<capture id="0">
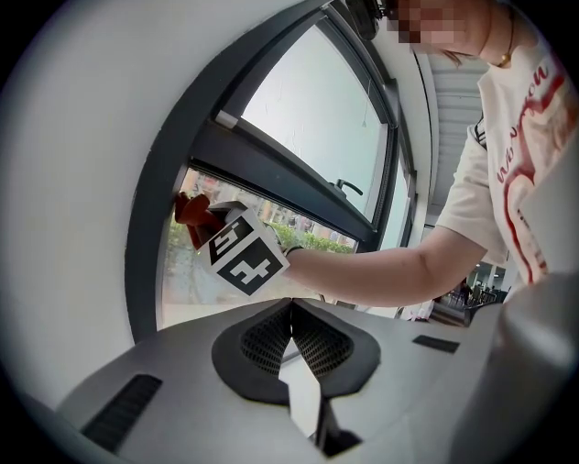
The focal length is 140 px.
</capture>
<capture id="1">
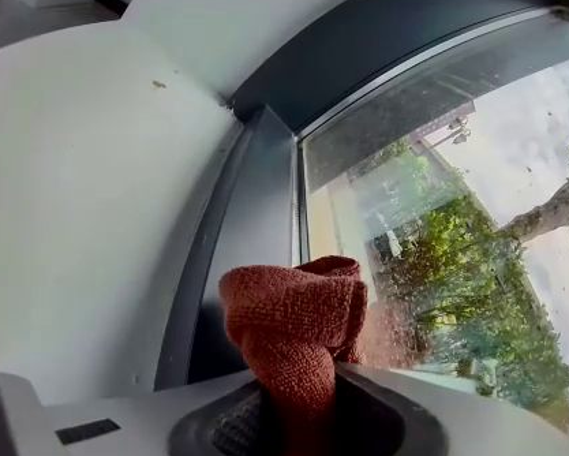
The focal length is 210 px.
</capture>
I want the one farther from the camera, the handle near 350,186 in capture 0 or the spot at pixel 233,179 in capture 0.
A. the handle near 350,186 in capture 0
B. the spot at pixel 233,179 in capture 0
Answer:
A. the handle near 350,186 in capture 0
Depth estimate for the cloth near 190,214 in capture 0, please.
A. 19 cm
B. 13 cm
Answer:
A. 19 cm
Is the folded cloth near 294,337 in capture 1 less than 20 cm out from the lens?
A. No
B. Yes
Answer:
B. Yes
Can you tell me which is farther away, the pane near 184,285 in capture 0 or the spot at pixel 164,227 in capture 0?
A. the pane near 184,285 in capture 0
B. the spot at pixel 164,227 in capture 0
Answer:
A. the pane near 184,285 in capture 0
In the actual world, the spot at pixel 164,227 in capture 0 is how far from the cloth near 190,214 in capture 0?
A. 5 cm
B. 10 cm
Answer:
A. 5 cm
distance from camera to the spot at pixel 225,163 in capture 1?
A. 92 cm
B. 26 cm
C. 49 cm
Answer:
B. 26 cm
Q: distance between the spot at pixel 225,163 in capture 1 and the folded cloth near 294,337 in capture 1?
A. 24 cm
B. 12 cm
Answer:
A. 24 cm
